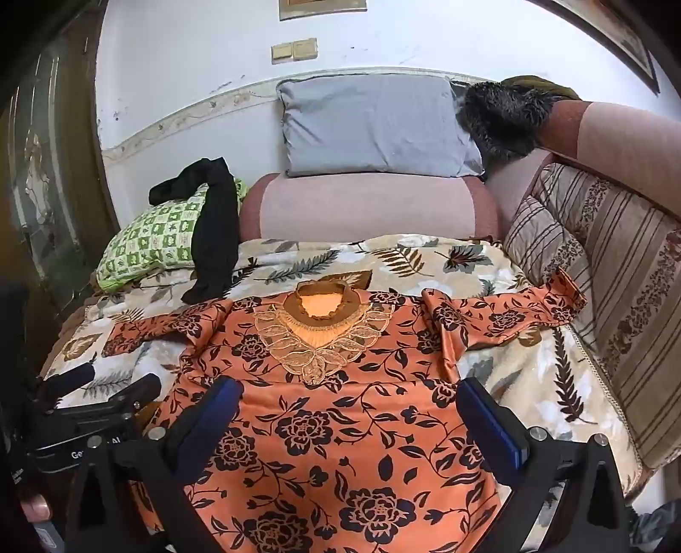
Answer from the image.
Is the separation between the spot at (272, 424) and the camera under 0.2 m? No
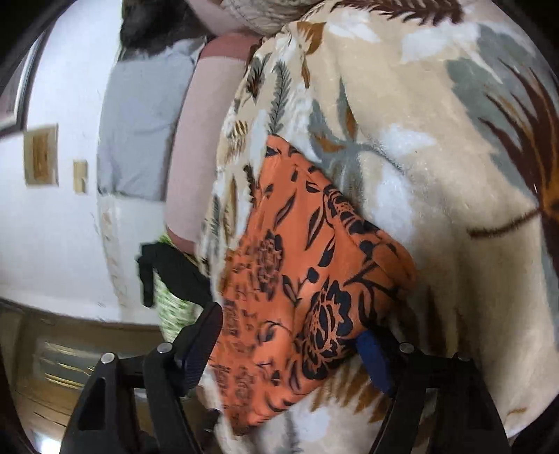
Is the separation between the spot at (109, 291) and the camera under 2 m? Yes
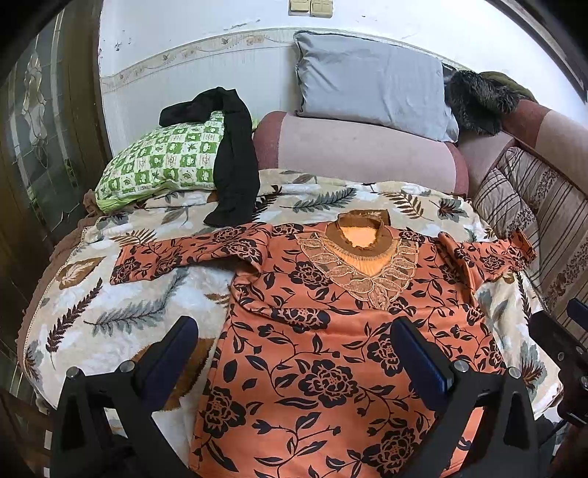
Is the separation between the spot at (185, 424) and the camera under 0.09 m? No
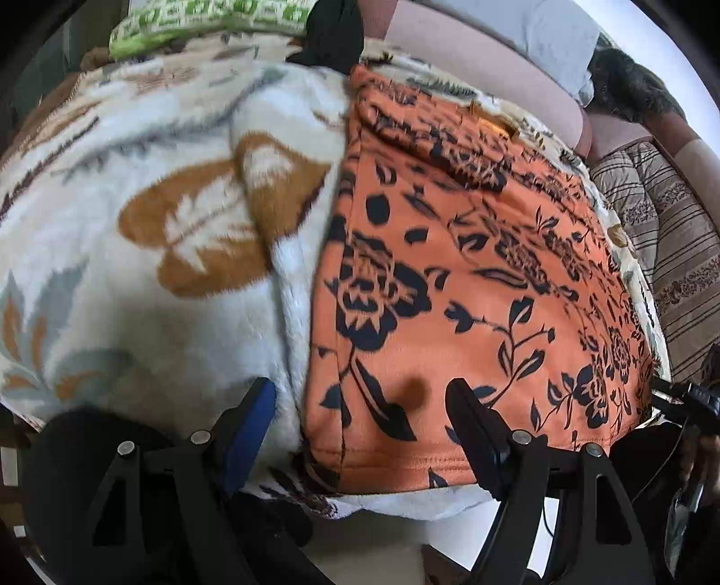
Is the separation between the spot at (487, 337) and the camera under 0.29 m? Yes
